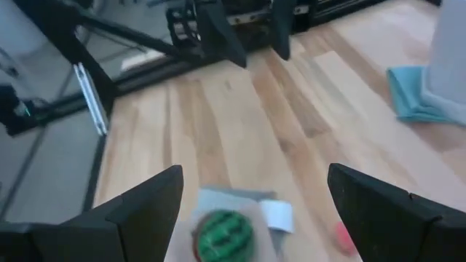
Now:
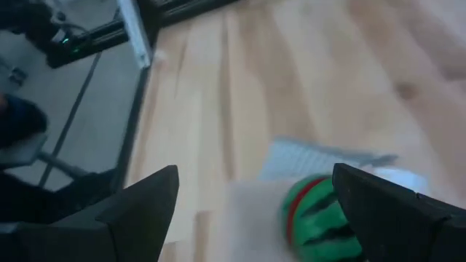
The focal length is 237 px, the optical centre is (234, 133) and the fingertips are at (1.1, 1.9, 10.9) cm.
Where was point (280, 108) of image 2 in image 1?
[207, 164]
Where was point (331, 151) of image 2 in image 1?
[238, 193]
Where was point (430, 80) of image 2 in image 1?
[299, 137]
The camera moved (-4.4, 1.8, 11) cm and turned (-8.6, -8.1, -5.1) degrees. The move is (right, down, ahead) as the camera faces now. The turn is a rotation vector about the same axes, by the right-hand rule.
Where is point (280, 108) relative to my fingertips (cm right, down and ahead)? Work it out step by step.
Same point in image 1: (207, 164)
Lens distortion: small
Corrected for the turn = (207, 164) rotated by (8.6, 8.1, 5.1) degrees = (240, 127)
Disparity in x = 240 - 280 = -40 px
Pixels from centre = 240 - 234 = 6 px
Depth = (focal length · move right - pixels from centre · move ahead) / disparity = (237 · (-4.4) - 6 · 11) / (-40) = (-1042.8 - 66) / (-40) = -1108.8 / (-40) = 27.7 cm
Right of the camera = (x - centre x) · depth / focal length = (280 - 234) · 27.7 / 237 = 5.4 cm
Down from the camera = (y - centre y) · depth / focal length = (108 - 133) · 27.7 / 237 = -2.9 cm
Offset = (right, down, depth) - fingertips = (5.4, -2.9, 27.7) - (1.1, 1.9, 10.9) = (4.3, -4.8, 16.8) cm
Between the fingers? no
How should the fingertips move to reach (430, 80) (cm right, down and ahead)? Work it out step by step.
Same point in image 1: (299, 137)
Lens distortion: small
Corrected for the turn = (299, 137) rotated by (8.6, 8.1, 5.1) degrees = (338, 108)
Disparity in x = 338 - 430 = -92 px
Pixels from centre = 338 - 234 = 104 px
Depth = (focal length · move right - pixels from centre · move ahead) / disparity = (237 · (-4.4) - 104 · 11) / (-92) = (-1042.8 - 1144) / (-92) = -2186.8 / (-92) = 23.8 cm
Right of the camera ≈ 20.0 cm
Down from the camera ≈ -5.3 cm
Offset = (right, down, depth) - fingertips = (20.0, -5.3, 23.8) - (1.1, 1.9, 10.9) = (18.9, -7.2, 12.9) cm
Between the fingers? no
